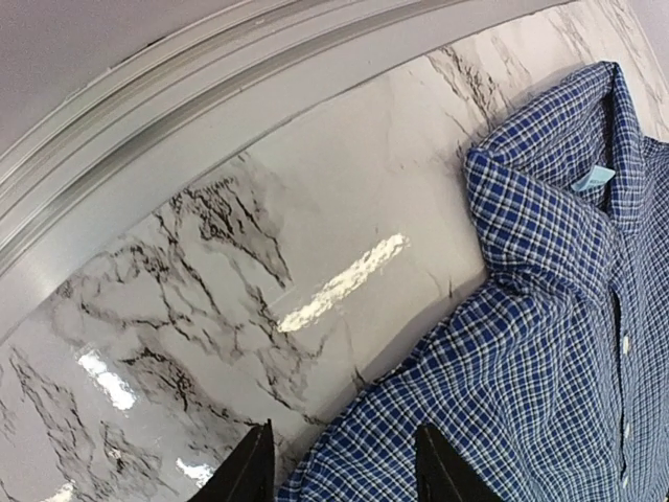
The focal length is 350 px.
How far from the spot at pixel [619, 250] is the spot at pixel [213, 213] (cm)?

22.3

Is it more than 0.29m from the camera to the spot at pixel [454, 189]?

No

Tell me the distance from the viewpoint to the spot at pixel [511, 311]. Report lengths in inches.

4.9

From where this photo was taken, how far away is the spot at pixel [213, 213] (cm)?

10.5

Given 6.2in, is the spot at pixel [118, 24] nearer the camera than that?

Yes

